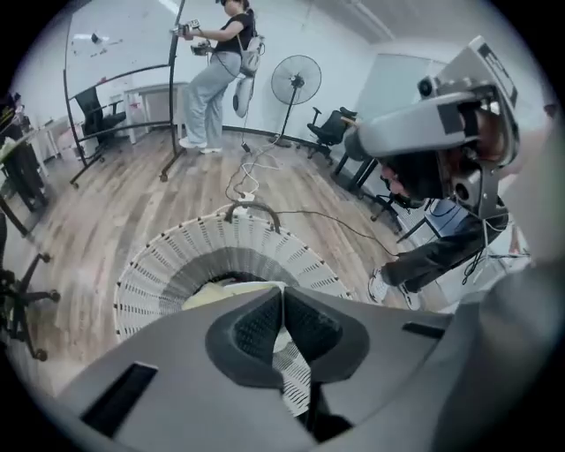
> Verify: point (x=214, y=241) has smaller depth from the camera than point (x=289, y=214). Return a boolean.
true
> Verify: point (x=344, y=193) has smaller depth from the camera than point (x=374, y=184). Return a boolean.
true
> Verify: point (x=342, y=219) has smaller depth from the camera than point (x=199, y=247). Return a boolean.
false
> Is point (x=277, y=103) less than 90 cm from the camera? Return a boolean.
false
